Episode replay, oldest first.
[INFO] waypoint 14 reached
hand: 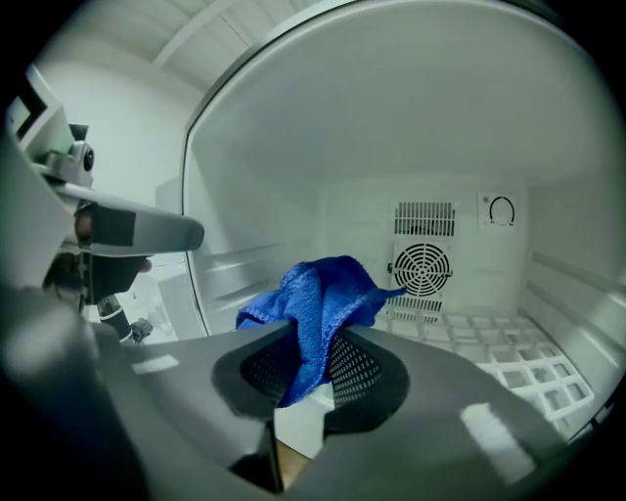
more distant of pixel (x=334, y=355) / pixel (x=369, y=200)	Pixel (x=369, y=200)
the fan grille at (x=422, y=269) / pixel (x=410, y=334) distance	13 centimetres
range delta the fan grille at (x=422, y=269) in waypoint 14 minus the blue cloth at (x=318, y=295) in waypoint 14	8 centimetres
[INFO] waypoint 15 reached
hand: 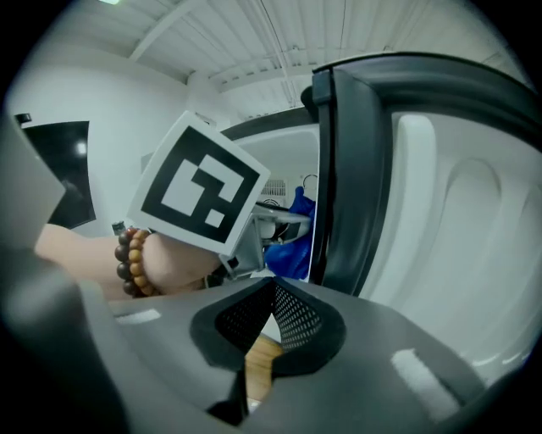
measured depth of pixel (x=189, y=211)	8 centimetres
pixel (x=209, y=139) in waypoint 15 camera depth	7 centimetres
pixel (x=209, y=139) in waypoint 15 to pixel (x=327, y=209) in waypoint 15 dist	9 centimetres
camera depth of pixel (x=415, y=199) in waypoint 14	18 centimetres
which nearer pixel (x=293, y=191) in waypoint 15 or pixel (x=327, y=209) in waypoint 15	Pixel (x=327, y=209) in waypoint 15
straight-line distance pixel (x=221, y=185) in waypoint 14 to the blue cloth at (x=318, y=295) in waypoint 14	13 centimetres
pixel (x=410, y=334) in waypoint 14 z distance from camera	21 centimetres
